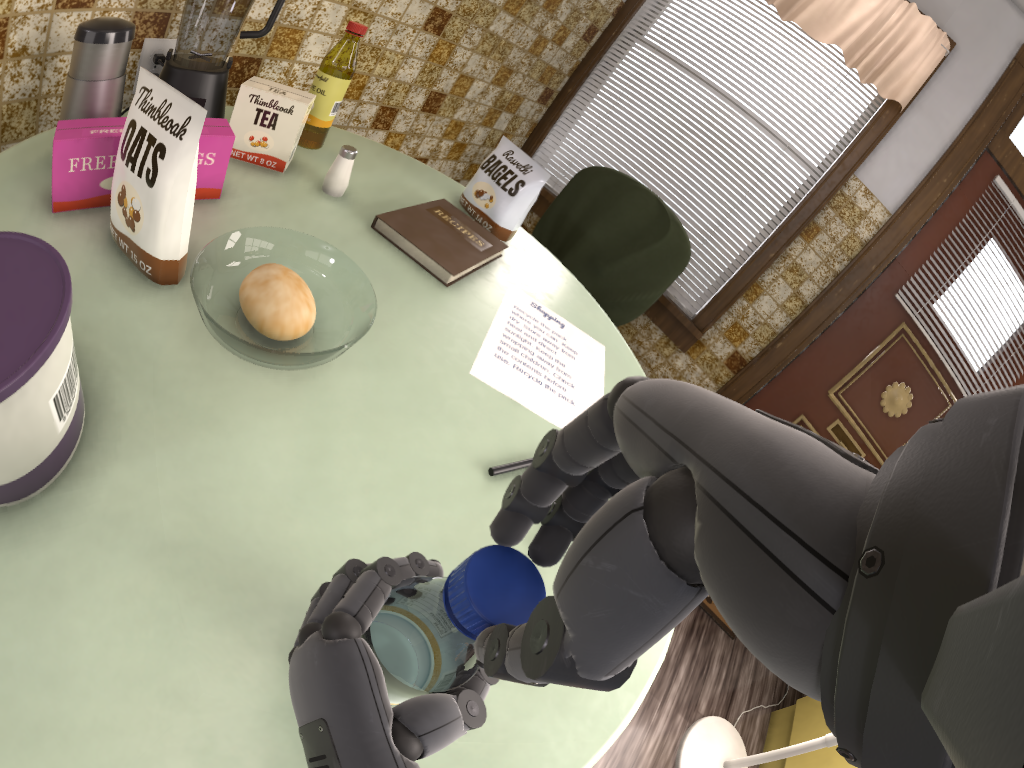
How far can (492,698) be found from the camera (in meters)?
0.313

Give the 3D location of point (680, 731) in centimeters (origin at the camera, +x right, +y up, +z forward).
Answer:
(56.3, -116.0, 114.4)

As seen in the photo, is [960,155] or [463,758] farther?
[960,155]

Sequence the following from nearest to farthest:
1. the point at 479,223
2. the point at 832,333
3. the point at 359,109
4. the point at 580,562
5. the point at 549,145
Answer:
the point at 580,562
the point at 479,223
the point at 359,109
the point at 832,333
the point at 549,145

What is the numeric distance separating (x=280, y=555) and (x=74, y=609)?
0.565 ft

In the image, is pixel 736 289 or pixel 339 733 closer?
pixel 339 733

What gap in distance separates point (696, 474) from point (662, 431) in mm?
19

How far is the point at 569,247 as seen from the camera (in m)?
1.436

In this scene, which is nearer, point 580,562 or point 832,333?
point 580,562

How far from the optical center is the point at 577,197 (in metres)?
1.396

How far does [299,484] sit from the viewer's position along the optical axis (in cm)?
35.2

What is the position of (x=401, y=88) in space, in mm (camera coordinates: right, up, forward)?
(-318, 850, 1099)

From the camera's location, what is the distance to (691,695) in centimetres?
127.1

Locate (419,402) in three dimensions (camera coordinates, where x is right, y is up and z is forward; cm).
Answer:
(-10.1, -2.0, 49.3)

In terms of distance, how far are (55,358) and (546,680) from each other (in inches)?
12.76

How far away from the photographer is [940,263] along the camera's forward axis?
43.23 inches

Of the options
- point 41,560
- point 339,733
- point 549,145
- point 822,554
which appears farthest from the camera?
point 549,145

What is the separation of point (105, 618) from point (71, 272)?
36.1cm

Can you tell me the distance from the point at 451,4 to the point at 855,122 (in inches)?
55.37

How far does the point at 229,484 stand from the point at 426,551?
0.178m

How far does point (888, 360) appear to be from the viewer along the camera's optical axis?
131.8cm

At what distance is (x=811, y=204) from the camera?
4.273 feet

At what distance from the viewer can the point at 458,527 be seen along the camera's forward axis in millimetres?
414
